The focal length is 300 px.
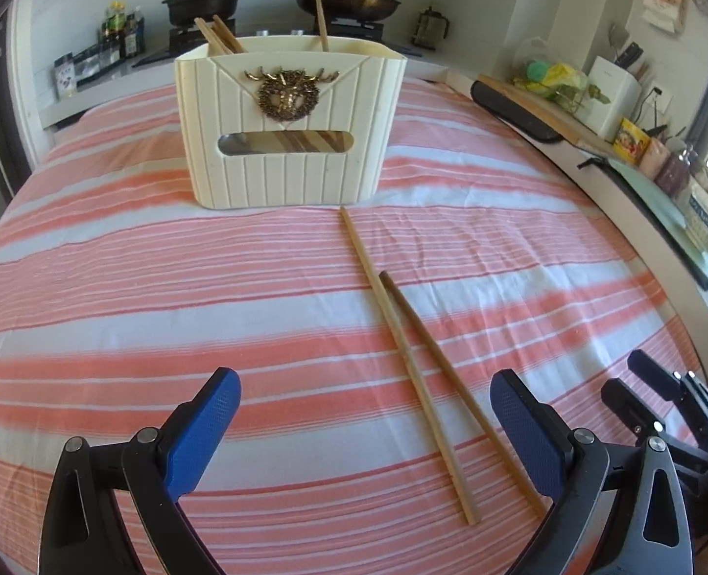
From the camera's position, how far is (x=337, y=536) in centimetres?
10.3

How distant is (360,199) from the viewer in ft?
0.797

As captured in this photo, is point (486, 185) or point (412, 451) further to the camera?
point (486, 185)

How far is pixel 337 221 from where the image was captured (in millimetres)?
229

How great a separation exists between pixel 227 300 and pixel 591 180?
1.639 ft

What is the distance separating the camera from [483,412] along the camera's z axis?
15.0 centimetres

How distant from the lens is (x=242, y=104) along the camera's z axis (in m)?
0.159

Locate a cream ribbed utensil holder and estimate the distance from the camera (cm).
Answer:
(288, 127), 17.9 cm

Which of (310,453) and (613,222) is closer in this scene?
(310,453)

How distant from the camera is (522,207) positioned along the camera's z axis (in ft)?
0.962

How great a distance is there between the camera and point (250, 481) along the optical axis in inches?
4.51

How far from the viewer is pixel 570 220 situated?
0.302 meters

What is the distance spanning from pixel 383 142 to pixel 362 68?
65 mm

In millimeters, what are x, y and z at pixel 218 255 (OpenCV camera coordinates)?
(-93, -22, 192)

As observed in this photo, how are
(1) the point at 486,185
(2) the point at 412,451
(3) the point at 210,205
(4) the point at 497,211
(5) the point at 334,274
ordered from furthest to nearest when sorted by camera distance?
1. (1) the point at 486,185
2. (4) the point at 497,211
3. (3) the point at 210,205
4. (5) the point at 334,274
5. (2) the point at 412,451

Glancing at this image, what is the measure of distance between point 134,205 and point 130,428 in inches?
7.59

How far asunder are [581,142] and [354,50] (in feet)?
1.270

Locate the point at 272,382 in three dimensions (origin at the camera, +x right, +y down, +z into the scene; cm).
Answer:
(-4.2, 4.9, 14.8)
